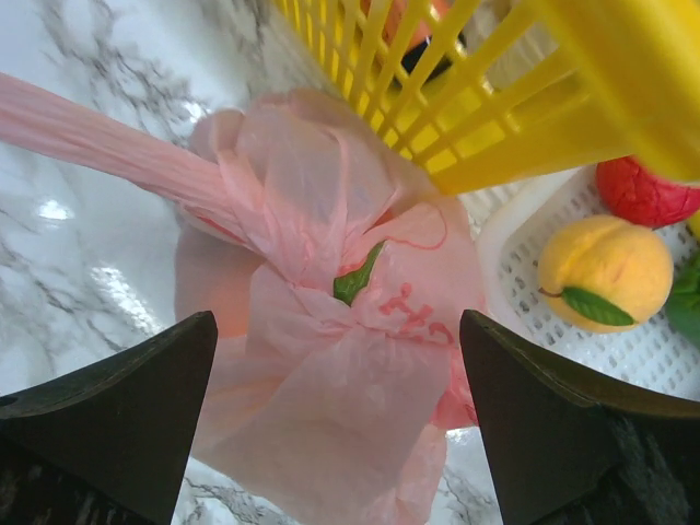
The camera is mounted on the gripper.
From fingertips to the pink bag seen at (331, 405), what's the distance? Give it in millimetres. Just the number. 32
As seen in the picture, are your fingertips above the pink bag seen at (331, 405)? yes
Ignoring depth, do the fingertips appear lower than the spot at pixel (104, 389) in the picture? no
